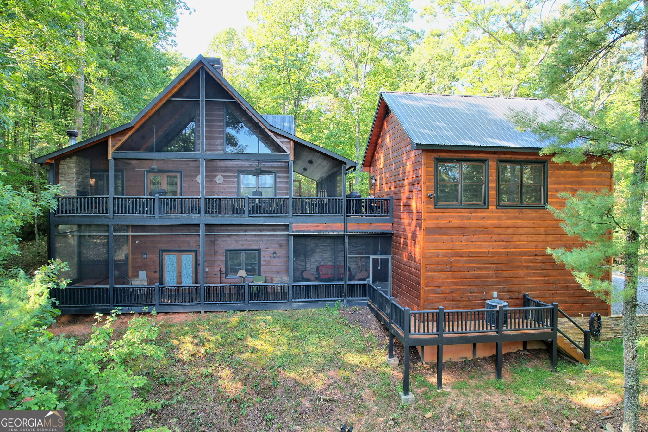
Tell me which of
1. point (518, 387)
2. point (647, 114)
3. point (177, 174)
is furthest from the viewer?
point (177, 174)

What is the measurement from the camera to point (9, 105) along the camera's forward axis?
393 inches

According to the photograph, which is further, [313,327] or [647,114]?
[313,327]

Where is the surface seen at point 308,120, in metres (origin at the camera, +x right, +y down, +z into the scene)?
(-1.31, -7.88, 24.86)

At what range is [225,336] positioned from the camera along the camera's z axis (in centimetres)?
926

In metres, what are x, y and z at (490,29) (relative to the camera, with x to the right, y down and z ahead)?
(11.49, -12.84, 20.88)

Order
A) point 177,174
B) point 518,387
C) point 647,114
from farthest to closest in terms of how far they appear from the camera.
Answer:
point 177,174, point 518,387, point 647,114

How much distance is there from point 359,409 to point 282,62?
22.1 meters

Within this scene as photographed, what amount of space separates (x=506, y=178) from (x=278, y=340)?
858cm

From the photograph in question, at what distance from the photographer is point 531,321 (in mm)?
8148

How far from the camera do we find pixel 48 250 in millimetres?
10758

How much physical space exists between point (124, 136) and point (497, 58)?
22664mm

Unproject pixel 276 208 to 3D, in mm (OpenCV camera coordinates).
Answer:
(-1804, -278, 11539)

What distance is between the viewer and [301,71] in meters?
22.9

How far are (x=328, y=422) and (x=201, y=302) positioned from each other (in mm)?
6260

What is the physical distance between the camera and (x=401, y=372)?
8164 mm

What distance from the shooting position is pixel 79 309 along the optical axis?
10367mm

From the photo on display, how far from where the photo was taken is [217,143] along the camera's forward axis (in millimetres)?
12383

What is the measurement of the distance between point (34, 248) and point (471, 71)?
96.3 feet

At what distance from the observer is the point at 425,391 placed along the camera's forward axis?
25.1 feet

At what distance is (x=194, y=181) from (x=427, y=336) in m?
10.8

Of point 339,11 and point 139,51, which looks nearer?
point 139,51

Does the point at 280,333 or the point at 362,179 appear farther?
the point at 362,179
